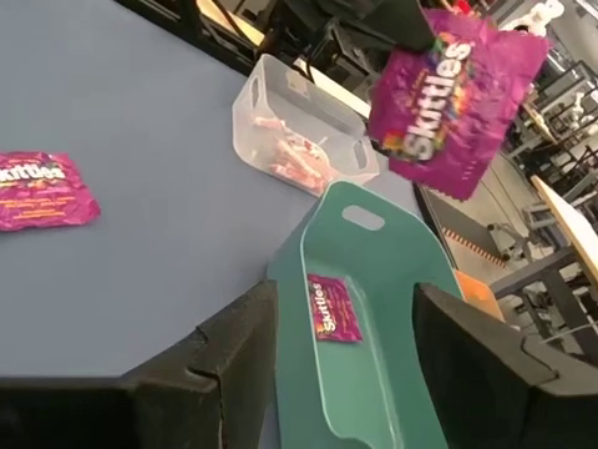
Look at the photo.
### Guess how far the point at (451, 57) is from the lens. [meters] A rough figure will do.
0.18

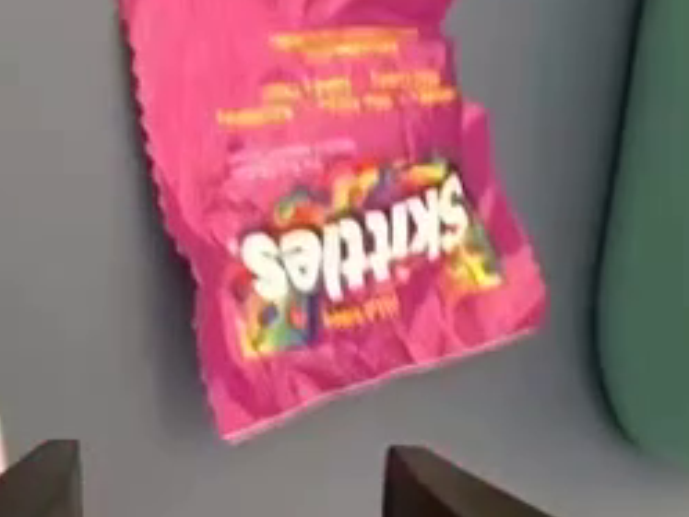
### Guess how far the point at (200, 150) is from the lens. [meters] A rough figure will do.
0.14

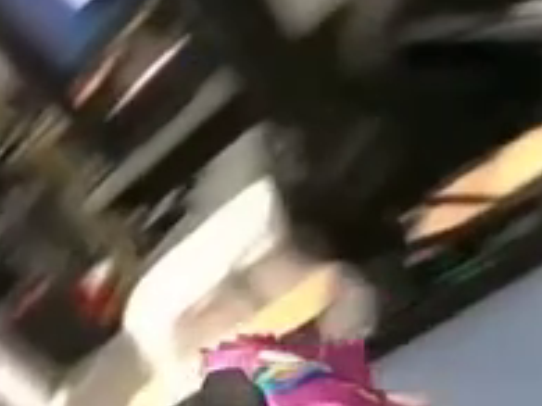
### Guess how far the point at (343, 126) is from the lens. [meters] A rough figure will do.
0.59

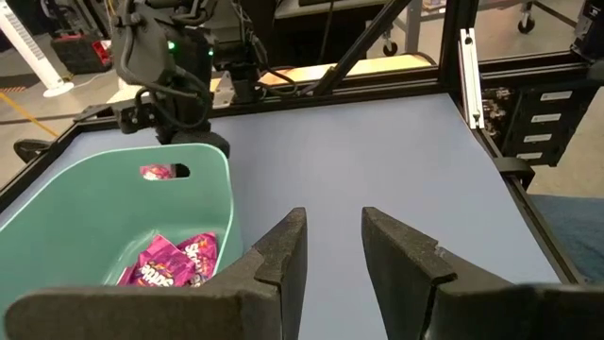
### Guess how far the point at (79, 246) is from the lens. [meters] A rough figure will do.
0.32

